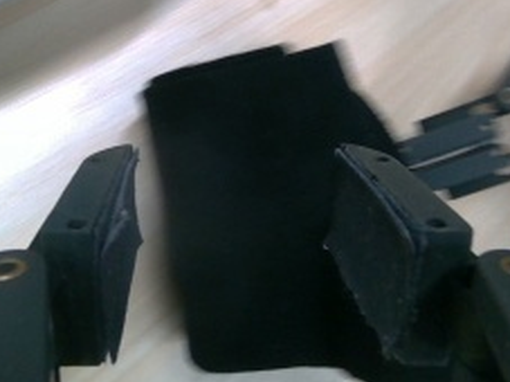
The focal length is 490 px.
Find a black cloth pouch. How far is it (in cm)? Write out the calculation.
Position in the image: (257, 113)
Endpoints: (246, 55), (320, 365)
Size in the image = √((320 − 246)² + (365 − 55)²) = 319 px
True size ≈ 10.4 cm
Distance = focal length × true size / size in the image = 490 × 10.4 / 319 = 16.0 cm
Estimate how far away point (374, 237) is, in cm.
8.3
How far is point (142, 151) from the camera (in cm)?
16.2
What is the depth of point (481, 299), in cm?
6.4
